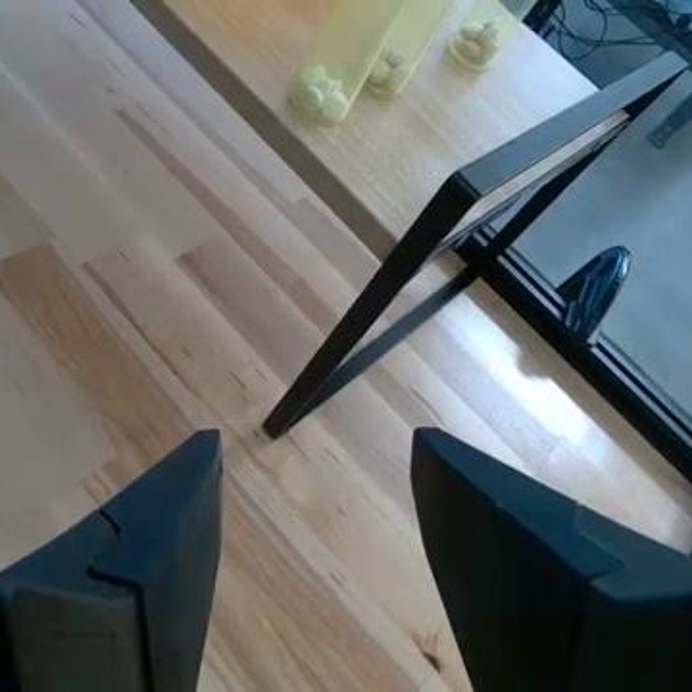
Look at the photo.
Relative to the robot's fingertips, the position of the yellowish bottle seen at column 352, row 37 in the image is higher.
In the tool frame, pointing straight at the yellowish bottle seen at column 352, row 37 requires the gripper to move up.
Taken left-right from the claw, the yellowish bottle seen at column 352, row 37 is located 2.4 cm right.
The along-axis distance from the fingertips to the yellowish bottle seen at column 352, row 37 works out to 18.3 cm.
